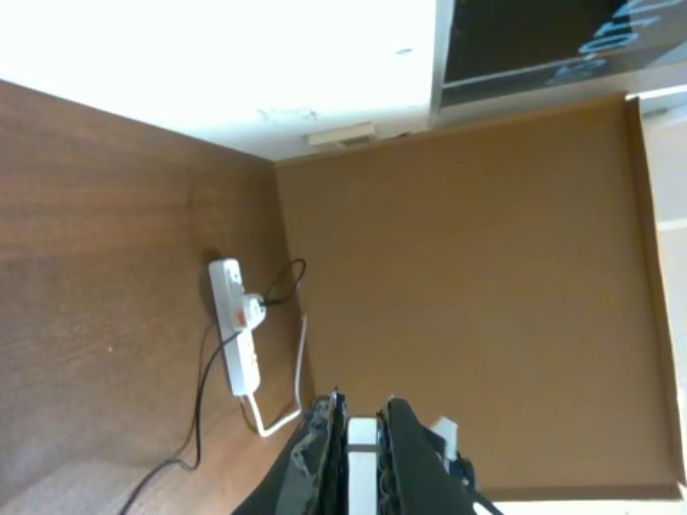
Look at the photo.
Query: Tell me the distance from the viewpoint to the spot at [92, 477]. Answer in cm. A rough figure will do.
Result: 42 cm
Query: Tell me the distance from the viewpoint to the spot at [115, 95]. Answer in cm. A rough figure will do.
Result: 47 cm
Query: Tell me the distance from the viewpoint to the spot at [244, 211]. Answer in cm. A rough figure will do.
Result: 87 cm
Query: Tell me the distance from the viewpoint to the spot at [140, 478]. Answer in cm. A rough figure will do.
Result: 48 cm
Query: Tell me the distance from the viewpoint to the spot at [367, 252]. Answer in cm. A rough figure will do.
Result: 106 cm
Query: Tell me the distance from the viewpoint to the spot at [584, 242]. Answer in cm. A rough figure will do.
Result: 96 cm
